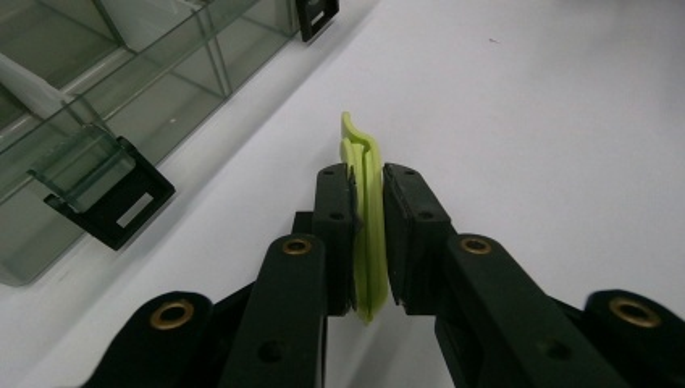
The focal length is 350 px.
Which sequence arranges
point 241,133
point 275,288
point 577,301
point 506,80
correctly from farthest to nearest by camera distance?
point 506,80 > point 241,133 > point 577,301 > point 275,288

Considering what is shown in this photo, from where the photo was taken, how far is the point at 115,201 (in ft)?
0.349

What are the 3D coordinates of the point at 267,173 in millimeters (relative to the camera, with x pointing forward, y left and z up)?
(132, 28, 8)

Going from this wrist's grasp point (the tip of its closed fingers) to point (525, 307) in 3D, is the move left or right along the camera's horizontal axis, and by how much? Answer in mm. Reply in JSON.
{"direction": "right", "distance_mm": 19}

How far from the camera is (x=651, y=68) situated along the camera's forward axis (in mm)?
169

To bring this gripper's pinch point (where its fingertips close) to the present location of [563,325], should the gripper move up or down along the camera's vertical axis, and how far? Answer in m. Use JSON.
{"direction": "down", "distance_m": 0.017}

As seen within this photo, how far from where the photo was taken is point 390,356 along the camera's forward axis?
4.04 inches

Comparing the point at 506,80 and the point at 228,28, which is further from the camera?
the point at 506,80

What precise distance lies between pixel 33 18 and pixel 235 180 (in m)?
0.106

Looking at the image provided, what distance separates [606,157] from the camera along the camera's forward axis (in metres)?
0.142

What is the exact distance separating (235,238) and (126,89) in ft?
0.184

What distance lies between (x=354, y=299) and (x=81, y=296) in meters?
0.086

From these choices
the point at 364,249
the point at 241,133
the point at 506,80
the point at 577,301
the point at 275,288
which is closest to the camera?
the point at 275,288

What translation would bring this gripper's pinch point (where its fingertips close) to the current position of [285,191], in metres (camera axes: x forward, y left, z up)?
(0.017, 0.031, 0.003)

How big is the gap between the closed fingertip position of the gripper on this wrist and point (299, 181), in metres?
0.033

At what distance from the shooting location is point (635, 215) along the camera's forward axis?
0.129 m

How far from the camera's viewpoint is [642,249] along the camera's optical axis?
122 millimetres

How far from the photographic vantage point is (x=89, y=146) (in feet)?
0.317

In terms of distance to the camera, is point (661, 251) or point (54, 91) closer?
point (54, 91)

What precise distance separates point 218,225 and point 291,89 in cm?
6.9

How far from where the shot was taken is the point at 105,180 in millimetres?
102

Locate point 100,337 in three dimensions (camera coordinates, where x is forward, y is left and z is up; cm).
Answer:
(10.2, 7.1, -4.2)

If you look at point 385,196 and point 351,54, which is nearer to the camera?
point 385,196

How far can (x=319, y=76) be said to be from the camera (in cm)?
15.9

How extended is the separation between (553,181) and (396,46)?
0.310 feet

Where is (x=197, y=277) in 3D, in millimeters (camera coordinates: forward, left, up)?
(112, 46, -27)
